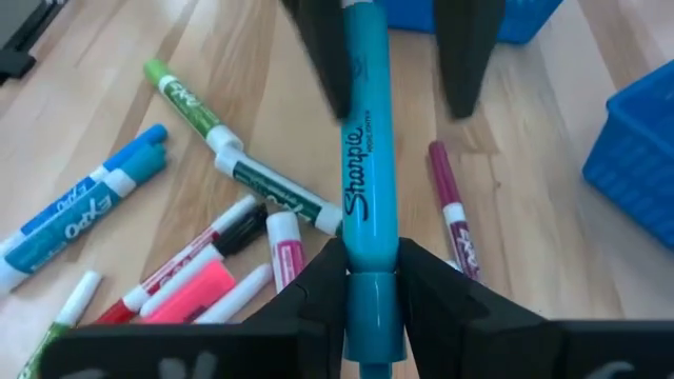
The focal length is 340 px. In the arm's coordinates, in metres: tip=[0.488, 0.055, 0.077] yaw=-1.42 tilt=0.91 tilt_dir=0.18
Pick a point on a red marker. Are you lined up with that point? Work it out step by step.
Red marker: at (445, 183)
Spot straight below the gripper: (371, 249)
Gap right in the image ≈ 0.051 m
Gap up in the image ≈ 0.071 m
Image right, in the arm's axes = (cos(yaw), sin(yaw)) = (cos(-1.42), sin(-1.42)) = (0.150, -0.989)
Image up, in the arm's axes = (-sin(yaw), cos(yaw)) = (0.989, 0.150)
Move = gap right × image right + gap up × image up = 0.051 × (0.150, -0.989) + 0.071 × (0.989, 0.150) = (0.078, -0.040) m
Goal = tip + move = (0.488, 0.055) + (0.078, -0.040) = (0.566, 0.015) m
Distance to move = √(0.078² + (-0.040)²) = 0.088 m
Lined up (within 0.02 m)? 0.088 ≥ 0.02, so no
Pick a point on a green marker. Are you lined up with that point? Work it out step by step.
Green marker: at (202, 119)
Spot straight below the gripper: (371, 249)
Gap right in the image ≈ -0.107 m
Gap up in the image ≈ 0.122 m
Image right, in the arm's axes = (cos(yaw), sin(yaw)) = (cos(-1.42), sin(-1.42)) = (0.150, -0.989)
Image up, in the arm's axes = (-sin(yaw), cos(yaw)) = (0.989, 0.150)
Move = gap right × image right + gap up × image up = -0.107 × (0.150, -0.989) + 0.122 × (0.989, 0.150) = (0.105, 0.124) m
Goal = tip + move = (0.488, 0.055) + (0.105, 0.124) = (0.593, 0.179) m
Distance to move = √(0.105² + 0.124²) = 0.162 m
Lined up (within 0.02 m)? 0.162 ≥ 0.02, so no
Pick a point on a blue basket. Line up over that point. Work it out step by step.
Blue basket: at (628, 168)
Spot straight below the gripper: (371, 249)
Gap right in the image ≈ 0.140 m
Gap up in the image ≈ 0.063 m
Image right, in the arm's axes = (cos(yaw), sin(yaw)) = (cos(-1.42), sin(-1.42)) = (0.150, -0.989)
Image up, in the arm's axes = (-sin(yaw), cos(yaw)) = (0.989, 0.150)
Move = gap right × image right + gap up × image up = 0.140 × (0.150, -0.989) + 0.063 × (0.989, 0.150) = (0.083, -0.129) m
Goal = tip + move = (0.488, 0.055) + (0.083, -0.129) = (0.571, -0.074) m
Distance to move = √(0.083² + (-0.129)²) = 0.153 m
Already lined up (within 0.02 m)? 0.153 ≥ 0.02, so no
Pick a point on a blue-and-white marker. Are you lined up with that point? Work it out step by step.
Blue-and-white marker: at (74, 220)
Spot straight below the gripper: (371, 249)
Gap right in the image ≈ -0.172 m
Gap up in the image ≈ 0.048 m
Image right, in the arm's axes = (cos(yaw), sin(yaw)) = (cos(-1.42), sin(-1.42)) = (0.150, -0.989)
Image up, in the arm's axes = (-sin(yaw), cos(yaw)) = (0.989, 0.150)
Move = gap right × image right + gap up × image up = -0.172 × (0.150, -0.989) + 0.048 × (0.989, 0.150) = (0.022, 0.177) m
Goal = tip + move = (0.488, 0.055) + (0.022, 0.177) = (0.510, 0.232) m
Distance to move = √(0.022² + 0.177²) = 0.178 m
Lined up (within 0.02 m)? 0.178 ≥ 0.02, so no
